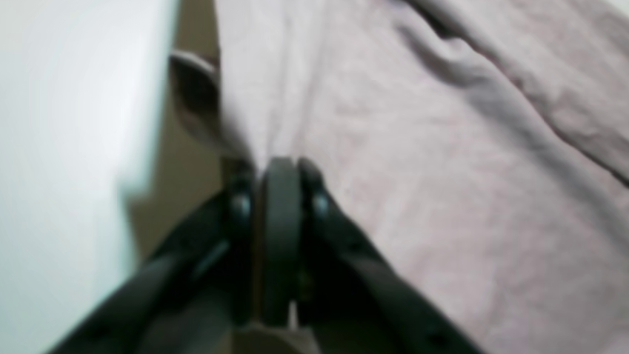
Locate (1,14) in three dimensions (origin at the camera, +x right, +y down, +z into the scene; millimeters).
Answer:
(-129, -67, 156)

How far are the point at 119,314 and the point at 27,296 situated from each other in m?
0.106

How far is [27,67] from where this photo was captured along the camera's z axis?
155 mm

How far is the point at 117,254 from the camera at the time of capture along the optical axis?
15.1 cm

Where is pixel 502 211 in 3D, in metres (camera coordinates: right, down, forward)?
(0.106, 0.020, 0.241)

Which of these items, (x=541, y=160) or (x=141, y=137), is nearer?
(x=141, y=137)

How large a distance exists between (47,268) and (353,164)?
0.462 feet

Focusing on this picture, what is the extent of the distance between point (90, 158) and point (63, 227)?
0.099 feet

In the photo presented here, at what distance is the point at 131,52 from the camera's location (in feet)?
0.582

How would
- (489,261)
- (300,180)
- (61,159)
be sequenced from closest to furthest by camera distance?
(300,180)
(61,159)
(489,261)

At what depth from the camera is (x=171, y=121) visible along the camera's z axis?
0.176 meters

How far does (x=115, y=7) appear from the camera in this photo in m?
0.180

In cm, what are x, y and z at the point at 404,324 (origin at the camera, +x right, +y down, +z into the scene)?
(1.4, 2.4, 6.6)

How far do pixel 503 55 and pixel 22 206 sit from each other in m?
0.275

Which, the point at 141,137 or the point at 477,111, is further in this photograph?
the point at 477,111

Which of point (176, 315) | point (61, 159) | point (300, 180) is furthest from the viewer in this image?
point (61, 159)

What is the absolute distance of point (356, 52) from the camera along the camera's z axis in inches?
9.05

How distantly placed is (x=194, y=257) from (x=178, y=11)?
154mm

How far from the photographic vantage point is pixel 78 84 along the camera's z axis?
0.163 metres

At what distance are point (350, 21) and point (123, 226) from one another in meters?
0.164

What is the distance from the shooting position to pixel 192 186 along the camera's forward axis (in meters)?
0.172

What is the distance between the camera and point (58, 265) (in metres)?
0.141

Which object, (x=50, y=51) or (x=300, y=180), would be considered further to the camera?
(x=50, y=51)
